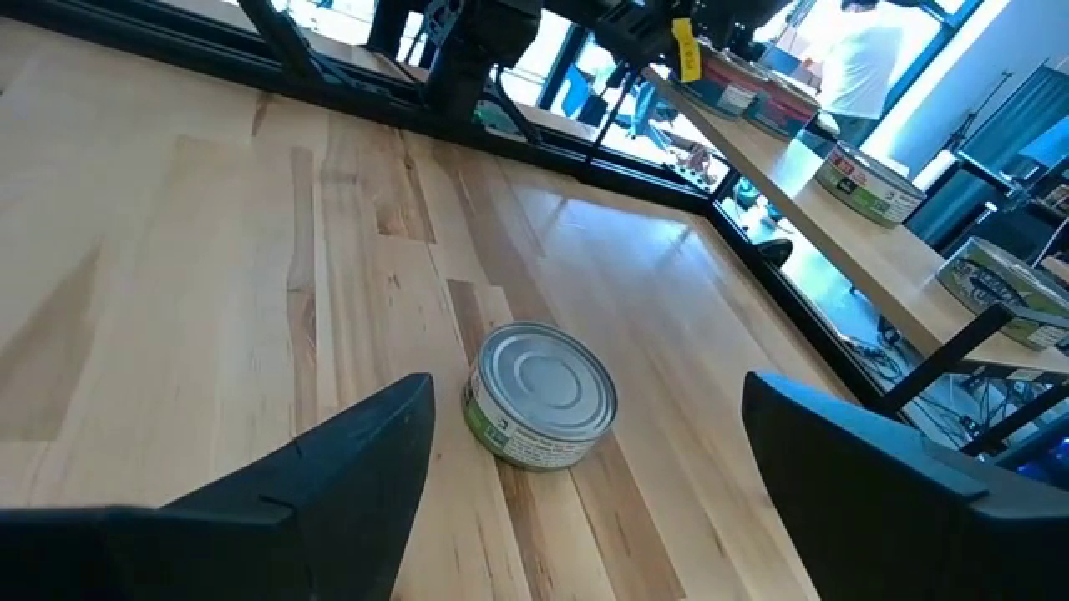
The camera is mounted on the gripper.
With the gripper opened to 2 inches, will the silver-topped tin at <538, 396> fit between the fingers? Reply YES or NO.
NO
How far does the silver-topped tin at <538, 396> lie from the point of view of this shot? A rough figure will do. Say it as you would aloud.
Eleven inches
